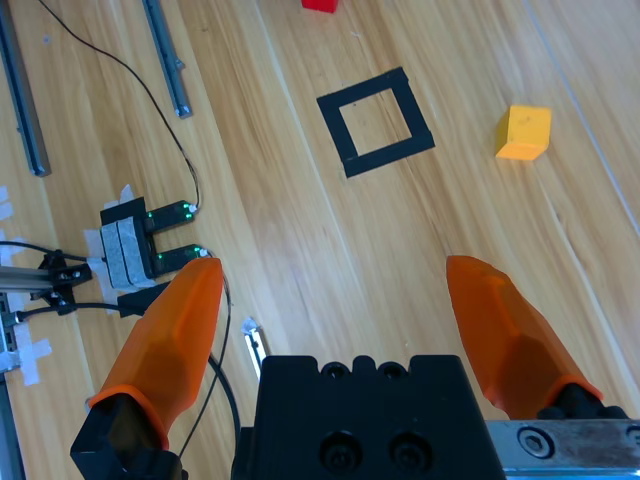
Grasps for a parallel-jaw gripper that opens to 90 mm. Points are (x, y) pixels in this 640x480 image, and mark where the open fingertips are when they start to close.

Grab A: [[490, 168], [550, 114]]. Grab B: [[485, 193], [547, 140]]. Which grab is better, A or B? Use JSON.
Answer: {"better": "A", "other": "slips"}

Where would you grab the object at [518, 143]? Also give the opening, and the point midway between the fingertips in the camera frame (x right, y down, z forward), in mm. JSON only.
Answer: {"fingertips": [[481, 138], [552, 141]], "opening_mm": 72, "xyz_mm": [206, -113, 406]}

